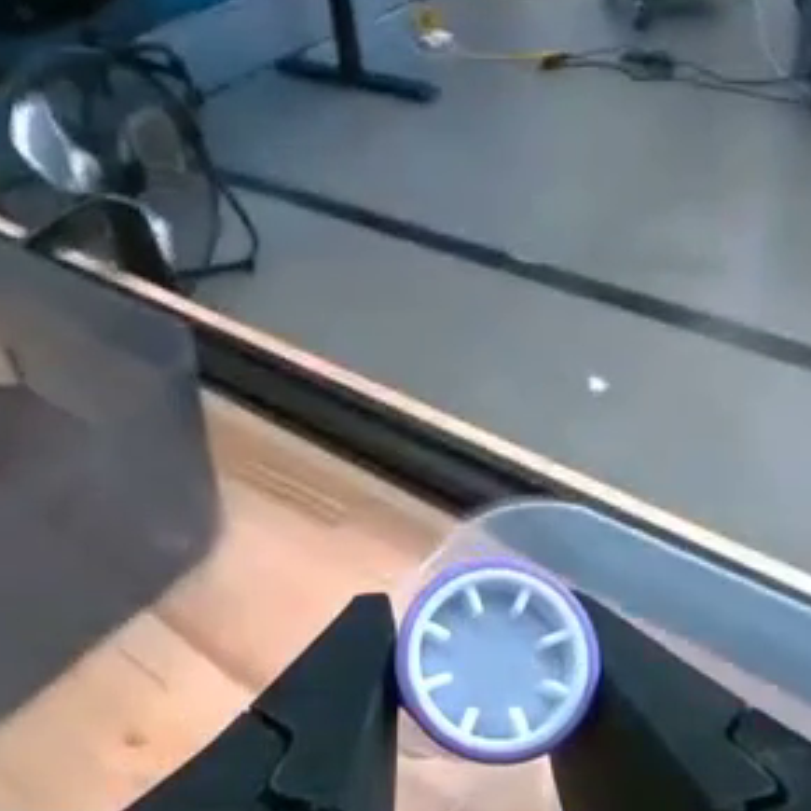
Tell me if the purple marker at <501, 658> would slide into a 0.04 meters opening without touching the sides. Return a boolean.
true
